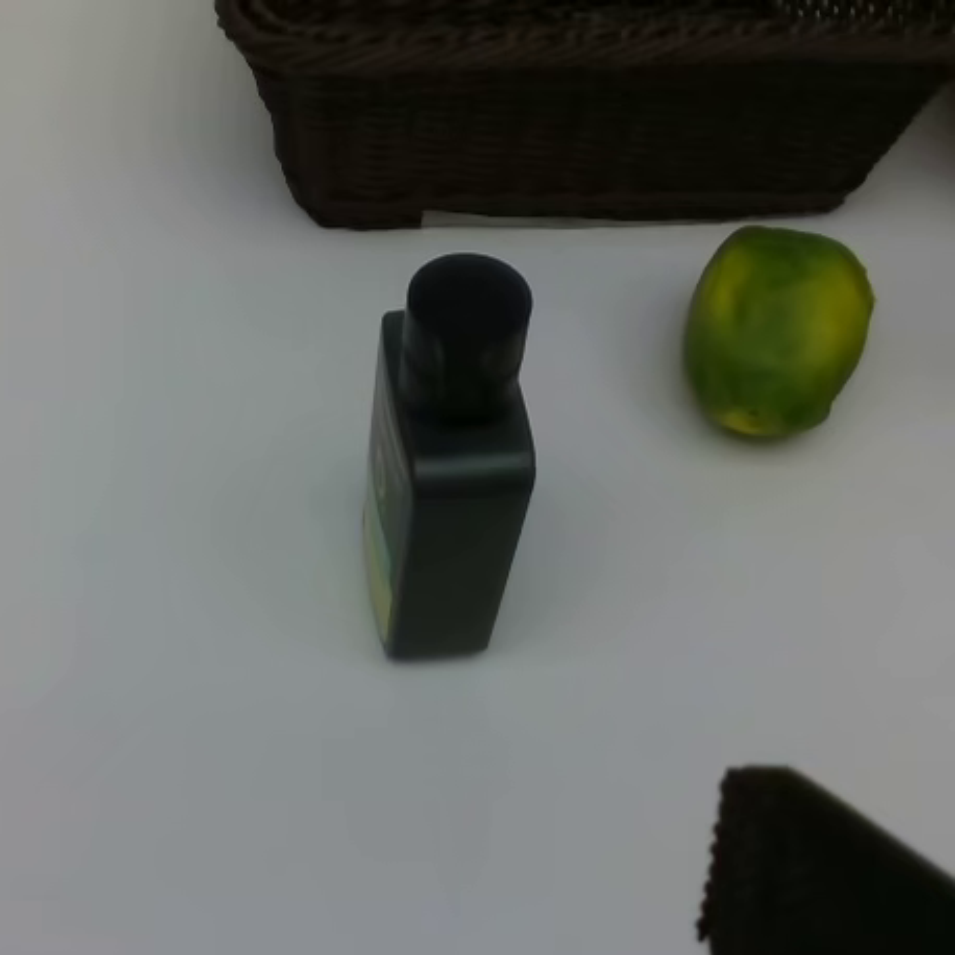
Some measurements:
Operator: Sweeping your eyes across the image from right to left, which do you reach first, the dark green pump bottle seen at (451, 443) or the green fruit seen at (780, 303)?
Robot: the green fruit
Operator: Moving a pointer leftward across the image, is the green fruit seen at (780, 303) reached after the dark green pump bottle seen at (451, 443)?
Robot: no
